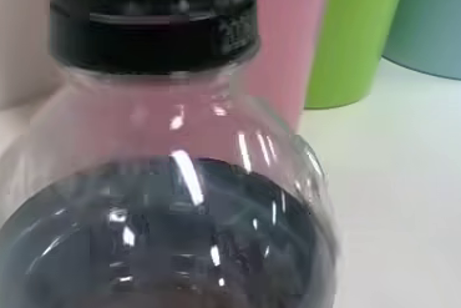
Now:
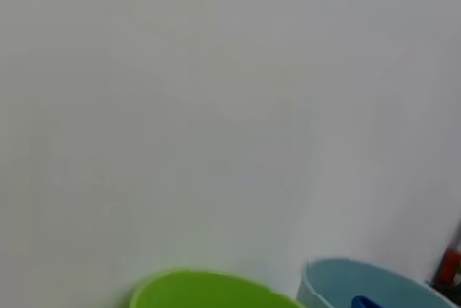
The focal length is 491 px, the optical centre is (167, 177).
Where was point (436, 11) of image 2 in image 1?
out of view
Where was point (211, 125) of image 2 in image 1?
out of view
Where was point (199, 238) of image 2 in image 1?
out of view
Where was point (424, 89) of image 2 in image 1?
out of view
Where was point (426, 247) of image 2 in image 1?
out of view
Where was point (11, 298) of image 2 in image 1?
out of view
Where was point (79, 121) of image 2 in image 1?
out of view
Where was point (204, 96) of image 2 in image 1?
out of view
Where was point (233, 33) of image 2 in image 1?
out of view
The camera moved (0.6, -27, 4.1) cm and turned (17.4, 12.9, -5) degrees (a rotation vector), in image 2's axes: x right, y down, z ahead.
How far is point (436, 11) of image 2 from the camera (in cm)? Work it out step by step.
Match in image 1: out of view, so can't triangulate
Estimated depth ≈ 59.2 cm
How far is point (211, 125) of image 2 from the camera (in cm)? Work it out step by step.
Match in image 1: out of view, so can't triangulate
Estimated depth ≈ 39.4 cm
